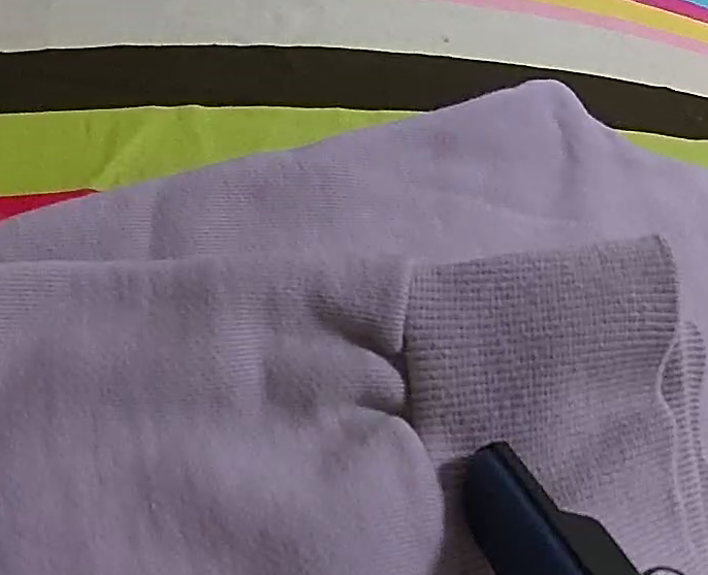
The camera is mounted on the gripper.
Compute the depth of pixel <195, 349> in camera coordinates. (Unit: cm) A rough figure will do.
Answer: 11 centimetres.
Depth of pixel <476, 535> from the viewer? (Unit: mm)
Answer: 108 millimetres.
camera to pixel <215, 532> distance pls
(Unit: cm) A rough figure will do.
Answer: 10 centimetres.
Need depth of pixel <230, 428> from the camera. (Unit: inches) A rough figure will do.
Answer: 4 inches.
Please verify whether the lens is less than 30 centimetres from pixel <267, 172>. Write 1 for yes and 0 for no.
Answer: 1
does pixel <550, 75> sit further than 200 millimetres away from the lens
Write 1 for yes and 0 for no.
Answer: 1
